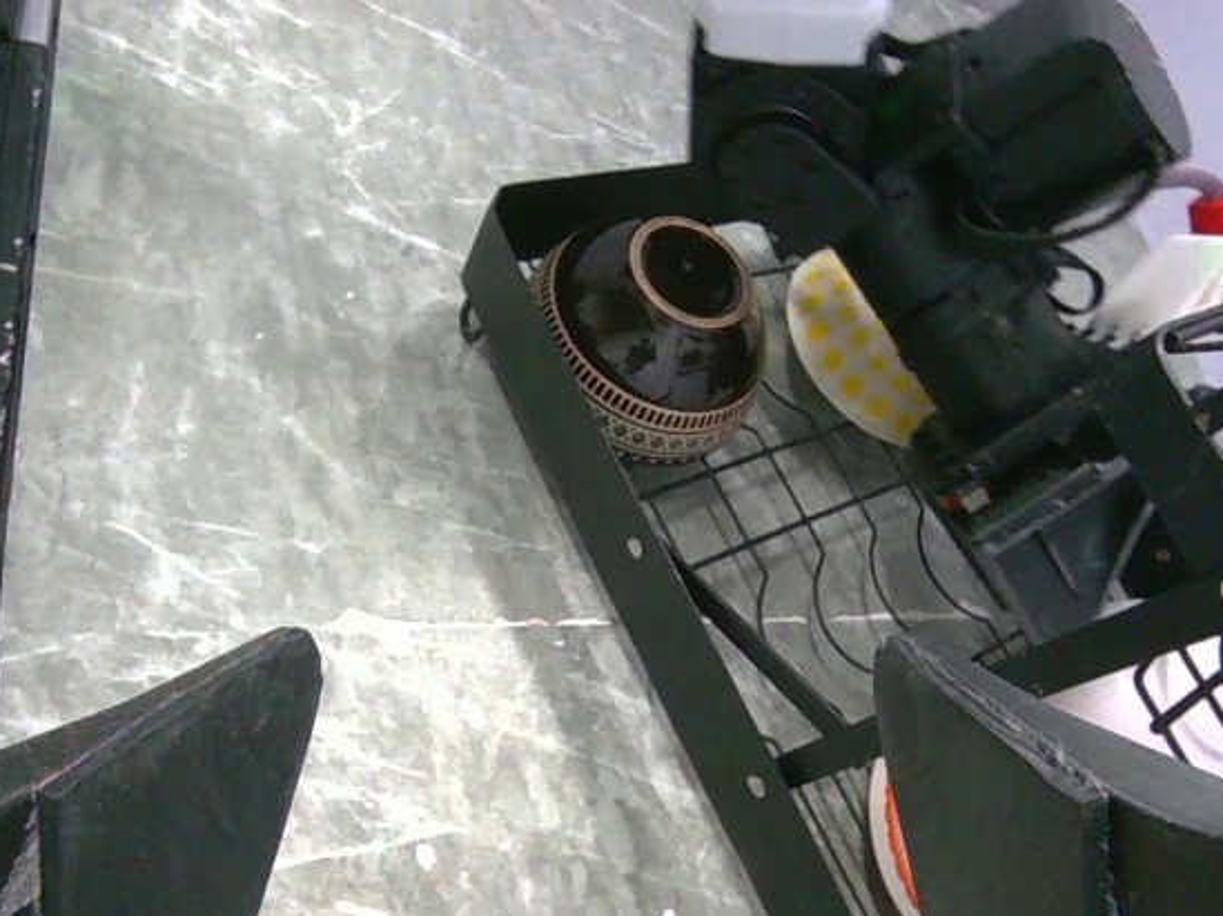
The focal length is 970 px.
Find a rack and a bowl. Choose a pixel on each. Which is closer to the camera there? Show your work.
Rack: pixel (776, 551), depth ≈ 45.5 cm
Bowl: pixel (644, 284), depth ≈ 36.8 cm
Comparison: 36.8 < 45.5
Closer to the camera: bowl
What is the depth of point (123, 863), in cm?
9.5
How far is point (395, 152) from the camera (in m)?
0.46
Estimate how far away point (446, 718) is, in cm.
35.9
